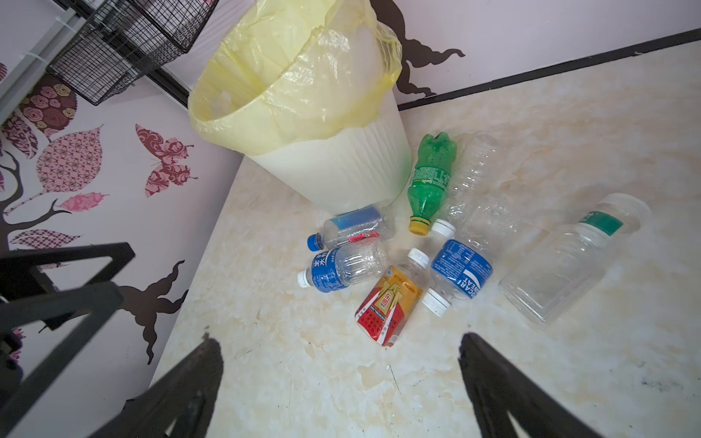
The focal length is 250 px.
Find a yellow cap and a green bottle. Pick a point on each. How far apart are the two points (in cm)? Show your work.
Yellow cap: pixel (420, 225), depth ≈ 37.8 cm
Green bottle: pixel (436, 149), depth ≈ 40.0 cm
Gap in the image plane ≈ 11.9 cm
Depth gap = 40.0 - 37.8 = 2.2 cm
Straight-line distance = sqrt(gap in the image plane^2 + depth gap^2) = sqrt(11.9^2 + 2.2^2) = 12.1 cm
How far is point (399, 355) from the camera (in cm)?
35.3
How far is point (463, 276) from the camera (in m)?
0.300
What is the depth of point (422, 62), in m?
0.503
